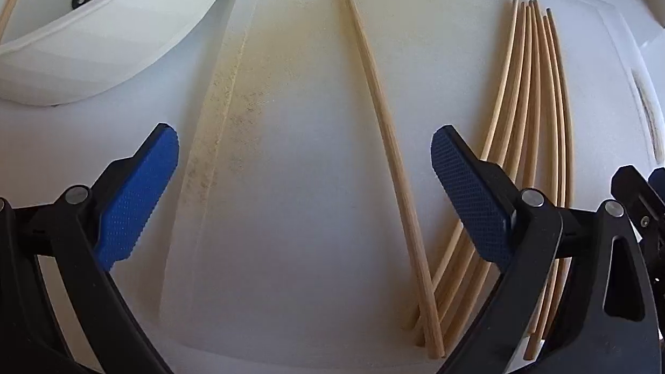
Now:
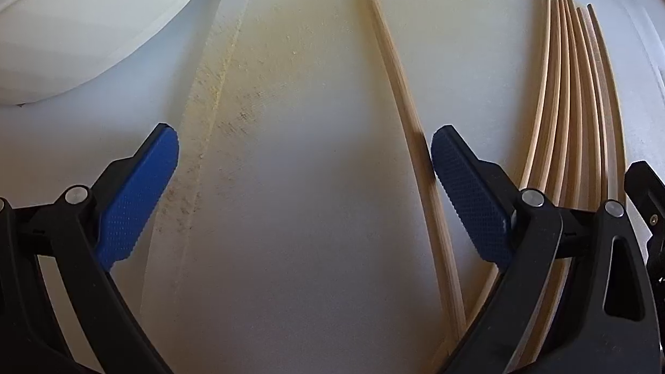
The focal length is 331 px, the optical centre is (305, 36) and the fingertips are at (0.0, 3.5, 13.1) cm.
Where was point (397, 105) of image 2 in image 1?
[374, 106]
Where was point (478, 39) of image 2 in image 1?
[446, 46]
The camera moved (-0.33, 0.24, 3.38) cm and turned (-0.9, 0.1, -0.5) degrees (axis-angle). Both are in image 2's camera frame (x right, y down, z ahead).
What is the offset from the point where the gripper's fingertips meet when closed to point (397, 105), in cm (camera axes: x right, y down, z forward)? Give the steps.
Same point in image 1: (374, 106)
Lens distortion: small
Without the rotation = (374, 106) rotated by (0.9, -0.1, 0.5) degrees = (373, 101)
Disparity in x = 373 - 397 = -24 px
Pixels from centre = 373 - 305 = 68 px
Depth = (focal length × move right - pixels from centre × move ahead) / disparity = (331 × (-0.33) - 68 × 3.38) / (-24) = (-109.23 - 229.84) / (-24) = -339.07 / (-24) = 14.1 cm
Right of the camera ≈ 4.1 cm
Down from the camera ≈ 3.1 cm
Offset = (right, down, depth) - fingertips = (4.1, 3.1, 14.1) - (0.0, 3.5, 13.1) = (4.1, -0.4, 1.0) cm
Would closing now pinch that exact spot? maybe
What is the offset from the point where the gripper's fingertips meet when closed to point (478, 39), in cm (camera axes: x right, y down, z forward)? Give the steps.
Same point in image 1: (446, 46)
Lens distortion: too large to triangulate
Estimated depth ≈ 15.5 cm
Right of the camera ≈ 9.0 cm
Down from the camera ≈ 0.1 cm
Offset = (right, down, depth) - fingertips = (9.0, 0.1, 15.5) - (0.0, 3.5, 13.1) = (9.0, -3.4, 2.4) cm
Would closing now pinch that exact spot? no
